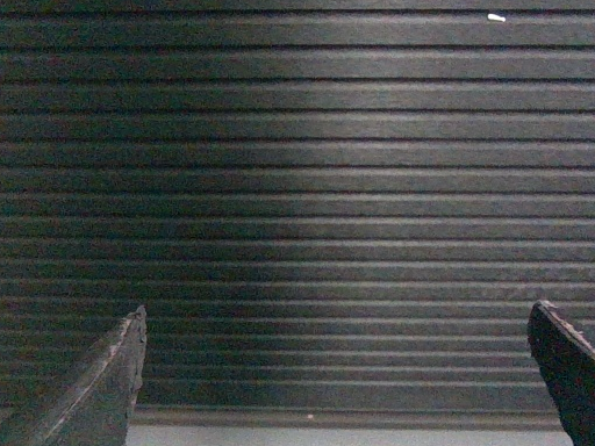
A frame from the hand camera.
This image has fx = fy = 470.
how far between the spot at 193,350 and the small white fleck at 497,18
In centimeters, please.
36.6
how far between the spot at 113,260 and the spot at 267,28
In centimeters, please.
23.0
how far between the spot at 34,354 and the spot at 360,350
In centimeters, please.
30.9
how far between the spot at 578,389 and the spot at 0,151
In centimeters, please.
38.7
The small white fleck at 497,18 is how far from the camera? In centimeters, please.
30.4
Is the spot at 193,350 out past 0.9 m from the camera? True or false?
False.
